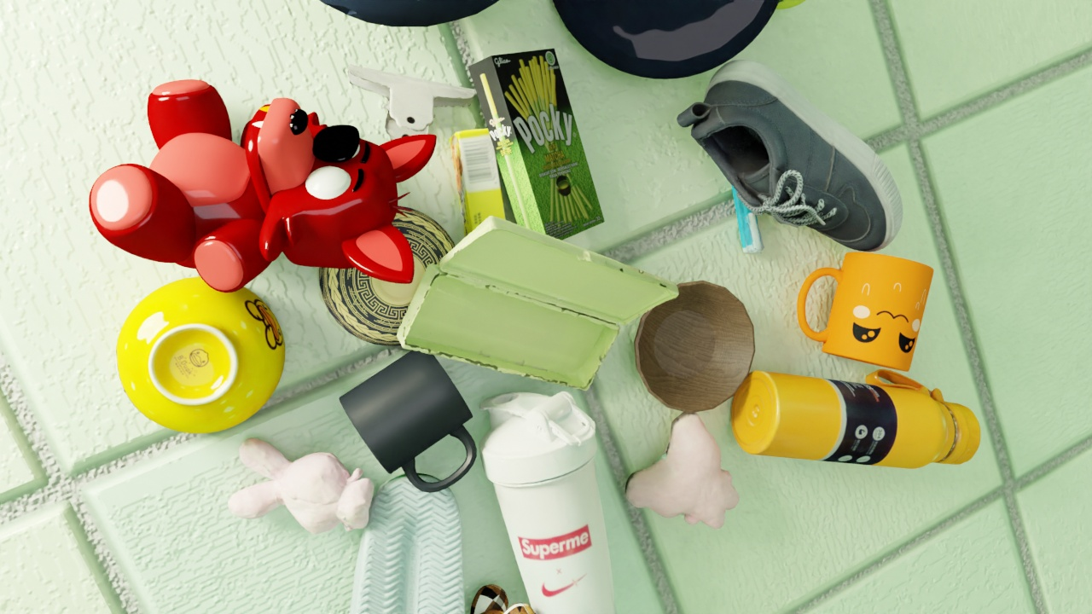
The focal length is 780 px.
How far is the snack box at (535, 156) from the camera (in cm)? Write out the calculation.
Edge pixels: (508, 53), (561, 239)
Actual size ≈ 15.5 cm
Apparent size = √((561 − 508)² + (239 − 53)²) = 193 px
Distance from the camera = focal length × actual size / apparent size = 780 × 15.5 / 193 = 62.6 cm
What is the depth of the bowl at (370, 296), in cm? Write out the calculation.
Edge pixels: (415, 209), (347, 332)
Actual size ≈ 10.8 cm
Apparent size = √((415 − 347)² + (332 − 209)²) = 141 px
Distance from the camera = focal length × actual size / apparent size = 780 × 10.8 / 141 = 59.7 cm
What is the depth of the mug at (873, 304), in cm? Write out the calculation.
Edge pixels: (799, 290), (922, 320)
Actual size ≈ 11.7 cm
Apparent size = √((922 − 799)² + (320 − 290)²) = 127 px
Distance from the camera = focal length × actual size / apparent size = 780 × 11.7 / 127 = 71.9 cm
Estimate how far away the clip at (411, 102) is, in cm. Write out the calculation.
Edge pixels: (346, 70), (474, 96)
Actual size ≈ 10.4 cm
Apparent size = √((474 − 346)² + (96 − 70)²) = 131 px
Distance from the camera = focal length × actual size / apparent size = 780 × 10.4 / 131 = 61.9 cm
